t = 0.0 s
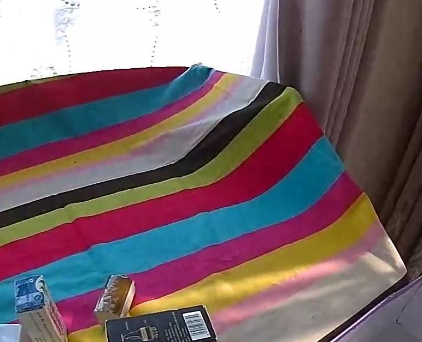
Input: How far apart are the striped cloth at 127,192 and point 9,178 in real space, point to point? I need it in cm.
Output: Around 22.9 centimetres.
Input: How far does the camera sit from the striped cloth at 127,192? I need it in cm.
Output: Around 49.2 centimetres.
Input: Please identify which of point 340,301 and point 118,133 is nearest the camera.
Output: Point 340,301.
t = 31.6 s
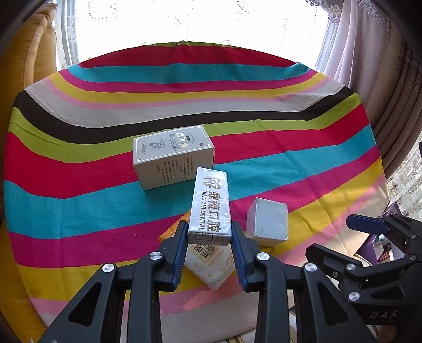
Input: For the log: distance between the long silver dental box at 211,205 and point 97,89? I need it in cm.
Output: Around 41.6 centimetres.
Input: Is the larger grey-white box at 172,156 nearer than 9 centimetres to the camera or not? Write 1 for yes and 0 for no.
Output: 0
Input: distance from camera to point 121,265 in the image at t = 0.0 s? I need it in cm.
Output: Around 34.9 centimetres.
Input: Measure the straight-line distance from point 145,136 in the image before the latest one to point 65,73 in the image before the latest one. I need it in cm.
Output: Around 22.8 centimetres.
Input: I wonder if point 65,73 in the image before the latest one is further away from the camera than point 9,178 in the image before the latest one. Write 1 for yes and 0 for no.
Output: 1
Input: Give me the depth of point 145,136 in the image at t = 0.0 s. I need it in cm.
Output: Around 64.8 centimetres.
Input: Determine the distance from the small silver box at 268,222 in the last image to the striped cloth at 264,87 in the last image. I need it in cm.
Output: Around 48.9 centimetres.
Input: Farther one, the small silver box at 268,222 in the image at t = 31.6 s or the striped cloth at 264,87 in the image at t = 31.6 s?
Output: The striped cloth.
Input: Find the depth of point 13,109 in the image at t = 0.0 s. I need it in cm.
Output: Around 56.4 centimetres.
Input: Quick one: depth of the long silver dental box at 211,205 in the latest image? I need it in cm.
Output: Around 12.6 centimetres.
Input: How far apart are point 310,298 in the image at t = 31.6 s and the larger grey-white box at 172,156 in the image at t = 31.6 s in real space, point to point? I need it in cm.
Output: Around 17.3 centimetres.
